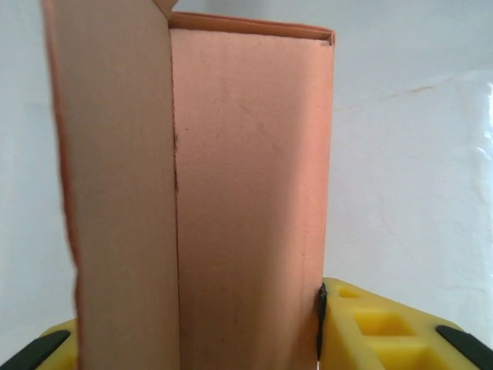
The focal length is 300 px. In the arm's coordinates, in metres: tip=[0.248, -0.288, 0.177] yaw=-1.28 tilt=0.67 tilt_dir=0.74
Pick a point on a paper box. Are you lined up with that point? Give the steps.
Paper box: at (194, 116)
Where the gripper would land if it went straight down: (252, 297)
Offset right in the picture ≈ -0.004 m
Offset up in the picture ≈ 0.049 m
Picture right, in the arm's axes = (cos(yaw), sin(yaw)) = (cos(-1.28), sin(-1.28)) = (0.287, -0.958)
Picture up, in the arm's axes = (-sin(yaw), cos(yaw)) = (0.958, 0.287)
Move = offset right × picture right + offset up × picture up = -0.004 × (0.287, -0.958) + 0.049 × (0.958, 0.287) = (0.046, 0.018) m
Target = tip + move = (0.248, -0.288) + (0.046, 0.018) = (0.294, -0.270) m
Length of the move = √(0.046² + 0.018²) = 0.049 m
Lined up (within 0.02 m)? 0.049 ≥ 0.02, so no
